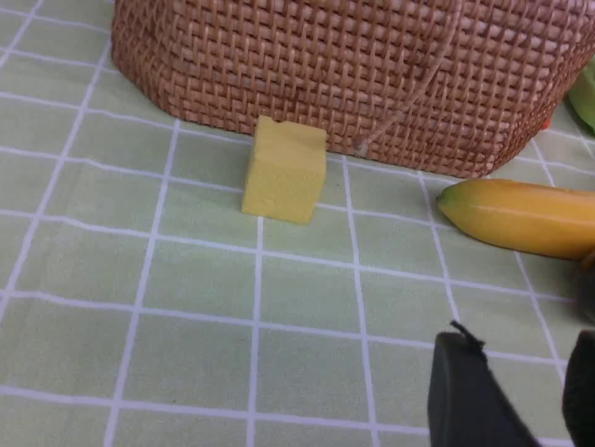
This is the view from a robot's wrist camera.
The depth of pixel x=56, y=331 is 198 millimetres.
Relative to the camera, pixel x=84, y=282 is deeper than pixel x=64, y=388 by 30 millimetres.
The distance from the camera to pixel x=26, y=392 is 181 millimetres.
From the lens, pixel x=5, y=402 is about 177 millimetres away.
The estimated depth of pixel x=1, y=380 from the camera is 181 millimetres.
Pixel x=396, y=167 has a depth from the camera of 328 millimetres.
The straight-line distance between pixel x=396, y=167 and pixel x=5, y=402 is 230 millimetres.
